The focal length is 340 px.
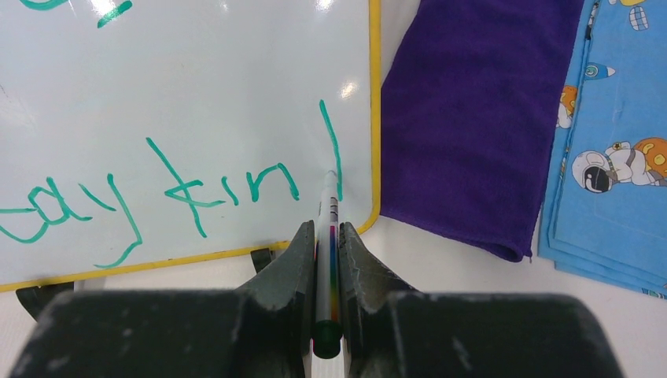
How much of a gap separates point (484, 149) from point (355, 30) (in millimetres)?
157

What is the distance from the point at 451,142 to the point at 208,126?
190 mm

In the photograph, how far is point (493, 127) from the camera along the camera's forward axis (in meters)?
0.282

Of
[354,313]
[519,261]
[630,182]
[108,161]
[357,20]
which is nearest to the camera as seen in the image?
[354,313]

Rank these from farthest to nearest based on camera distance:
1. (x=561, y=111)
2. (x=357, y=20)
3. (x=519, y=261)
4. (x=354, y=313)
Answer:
(x=561, y=111) > (x=519, y=261) > (x=357, y=20) > (x=354, y=313)

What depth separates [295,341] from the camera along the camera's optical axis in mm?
65

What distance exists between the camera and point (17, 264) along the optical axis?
232 millimetres

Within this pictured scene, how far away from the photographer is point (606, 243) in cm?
25.4

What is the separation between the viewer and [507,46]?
0.306 m

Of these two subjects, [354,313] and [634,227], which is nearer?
[354,313]

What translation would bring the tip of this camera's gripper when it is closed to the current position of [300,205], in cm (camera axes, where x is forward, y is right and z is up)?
(8.3, -2.0, 0.6)

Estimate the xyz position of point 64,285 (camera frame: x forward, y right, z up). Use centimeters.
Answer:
(25.2, -20.1, -7.1)

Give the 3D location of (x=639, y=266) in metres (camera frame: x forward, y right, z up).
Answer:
(0.248, 0.226, -0.056)

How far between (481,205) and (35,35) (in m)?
0.288

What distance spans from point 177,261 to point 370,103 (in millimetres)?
175

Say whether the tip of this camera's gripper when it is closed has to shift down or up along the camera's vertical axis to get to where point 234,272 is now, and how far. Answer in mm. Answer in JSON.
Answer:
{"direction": "down", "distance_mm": 48}

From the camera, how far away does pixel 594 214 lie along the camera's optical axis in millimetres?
261

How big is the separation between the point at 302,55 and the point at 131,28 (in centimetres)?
8.4

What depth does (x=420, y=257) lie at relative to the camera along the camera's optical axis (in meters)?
0.263

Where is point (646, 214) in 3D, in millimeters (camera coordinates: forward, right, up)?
(258, 242, -19)

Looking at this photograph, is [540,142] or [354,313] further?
[540,142]

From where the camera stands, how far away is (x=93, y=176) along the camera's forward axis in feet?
0.673

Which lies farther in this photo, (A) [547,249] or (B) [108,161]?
(A) [547,249]

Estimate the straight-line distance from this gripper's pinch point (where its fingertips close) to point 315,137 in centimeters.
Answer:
7.6

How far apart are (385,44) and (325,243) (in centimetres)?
26.6

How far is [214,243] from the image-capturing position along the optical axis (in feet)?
0.792

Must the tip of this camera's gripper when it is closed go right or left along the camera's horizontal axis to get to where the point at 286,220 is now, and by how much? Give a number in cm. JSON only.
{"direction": "left", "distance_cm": 3.0}
